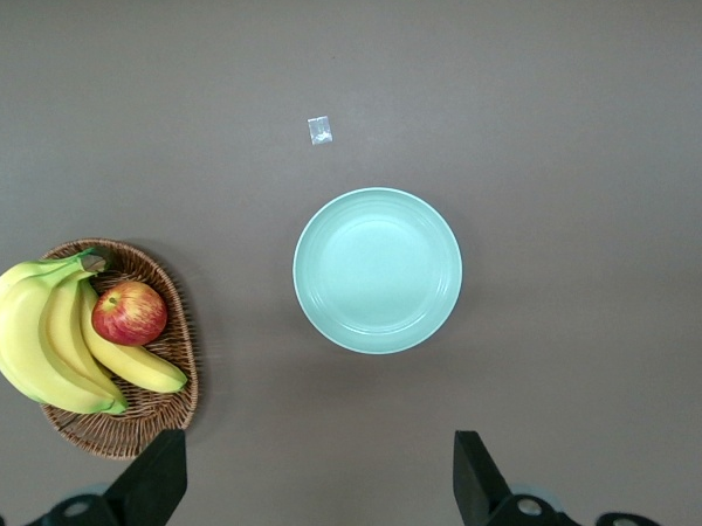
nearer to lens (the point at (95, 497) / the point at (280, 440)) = point at (95, 497)
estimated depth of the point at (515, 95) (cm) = 52.3
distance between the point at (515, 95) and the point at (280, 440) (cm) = 51.4
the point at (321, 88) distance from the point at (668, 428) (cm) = 60.4
